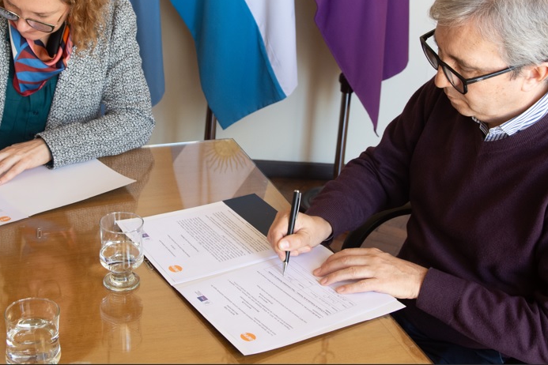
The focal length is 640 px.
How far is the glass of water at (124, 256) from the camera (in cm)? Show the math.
Opposite edges: (121, 211), (121, 292)
Physical size: about 14.4 cm
Size in the image = 292 - 211 = 81 px
Distance from the camera = focal length * physical size / size in the image = 640 * 14.4 / 81 = 113.8 cm
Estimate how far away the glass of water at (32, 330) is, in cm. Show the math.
Opposite edges: (32, 297), (32, 363)
Physical size: about 9.9 cm
Size in the image = 363 - 297 = 66 px
Distance from the camera = focal length * physical size / size in the image = 640 * 9.9 / 66 = 96.0 cm
